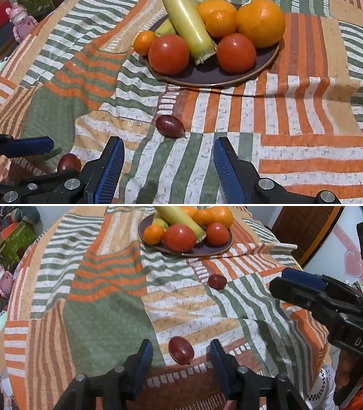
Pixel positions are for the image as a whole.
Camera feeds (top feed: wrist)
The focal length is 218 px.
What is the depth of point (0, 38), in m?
0.806
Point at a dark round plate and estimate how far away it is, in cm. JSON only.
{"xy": [265, 65], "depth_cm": 22.7}
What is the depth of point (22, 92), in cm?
33.2
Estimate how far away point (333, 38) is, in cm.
24.8
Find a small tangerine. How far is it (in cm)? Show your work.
Pixel: (145, 42)
Edges: (137, 53), (150, 30)
Apparent size = √((150 − 137)² + (53 − 30)²) = 26 px
Real size ≈ 3.4 cm
Distance = focal length × real size ÷ apparent size = 218 × 3.4 ÷ 26 = 28.5 cm
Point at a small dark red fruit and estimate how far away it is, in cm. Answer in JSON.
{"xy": [69, 162], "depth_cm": 18.2}
